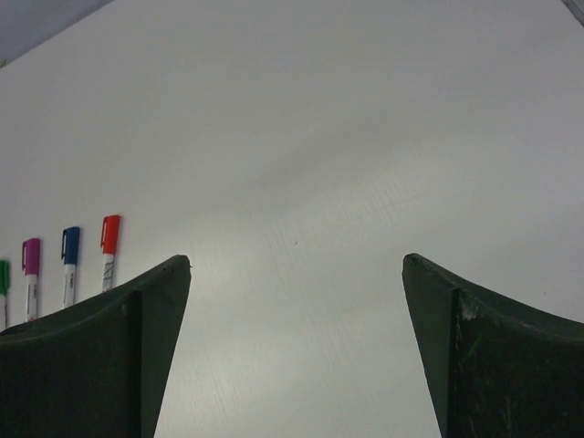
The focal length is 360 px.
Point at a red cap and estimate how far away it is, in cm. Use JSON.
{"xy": [110, 227], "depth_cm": 36.7}
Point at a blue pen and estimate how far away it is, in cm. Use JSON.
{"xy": [69, 244], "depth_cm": 37.4}
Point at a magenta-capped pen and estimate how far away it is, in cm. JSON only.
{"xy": [31, 246], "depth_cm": 38.7}
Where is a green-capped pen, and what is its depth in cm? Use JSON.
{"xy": [5, 265], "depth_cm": 39.9}
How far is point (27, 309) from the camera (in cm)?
36.8
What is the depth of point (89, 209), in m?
0.39
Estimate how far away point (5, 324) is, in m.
0.38
